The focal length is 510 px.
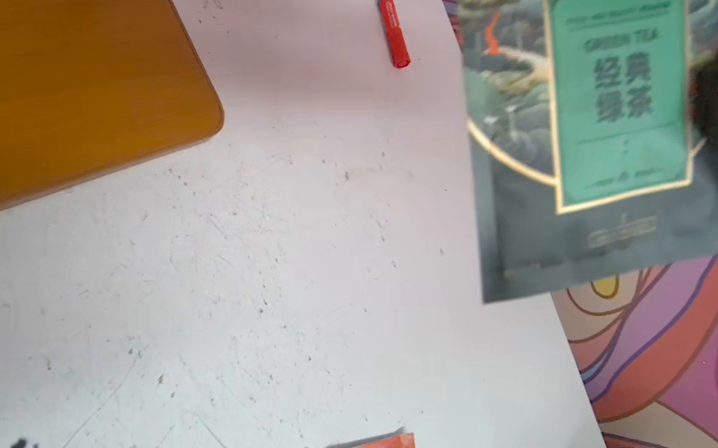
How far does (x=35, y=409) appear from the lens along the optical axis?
0.642 feet

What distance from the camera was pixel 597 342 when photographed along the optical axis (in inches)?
27.21

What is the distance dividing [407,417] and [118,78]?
28.7 cm

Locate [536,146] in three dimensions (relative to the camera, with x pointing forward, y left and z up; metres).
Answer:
(0.129, -0.041, 0.018)

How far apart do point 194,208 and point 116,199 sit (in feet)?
0.159

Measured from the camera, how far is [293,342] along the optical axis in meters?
0.316

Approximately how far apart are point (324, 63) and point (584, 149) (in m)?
0.336

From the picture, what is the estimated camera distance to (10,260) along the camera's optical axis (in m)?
0.203

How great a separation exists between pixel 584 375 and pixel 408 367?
0.398 metres

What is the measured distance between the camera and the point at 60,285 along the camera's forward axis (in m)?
0.216

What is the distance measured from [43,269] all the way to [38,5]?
0.130 m

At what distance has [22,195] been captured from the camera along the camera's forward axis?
0.676 ft

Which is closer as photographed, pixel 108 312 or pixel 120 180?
pixel 108 312

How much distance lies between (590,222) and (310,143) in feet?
0.898

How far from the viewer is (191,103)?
0.295 meters

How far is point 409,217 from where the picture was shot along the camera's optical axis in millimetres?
462

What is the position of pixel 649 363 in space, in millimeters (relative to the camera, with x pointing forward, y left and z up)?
(661, -330, -149)

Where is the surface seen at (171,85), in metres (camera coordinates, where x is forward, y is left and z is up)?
(0.287, 0.113, 0.078)

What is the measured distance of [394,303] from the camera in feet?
1.337

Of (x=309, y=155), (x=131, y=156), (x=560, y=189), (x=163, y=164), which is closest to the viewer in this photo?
(x=560, y=189)

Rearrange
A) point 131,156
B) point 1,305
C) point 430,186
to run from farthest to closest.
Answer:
point 430,186 → point 131,156 → point 1,305

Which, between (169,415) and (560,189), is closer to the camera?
(560,189)
